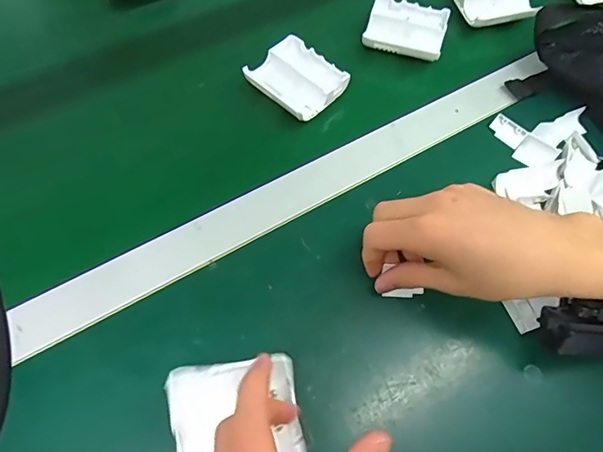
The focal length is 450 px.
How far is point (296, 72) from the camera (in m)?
0.426
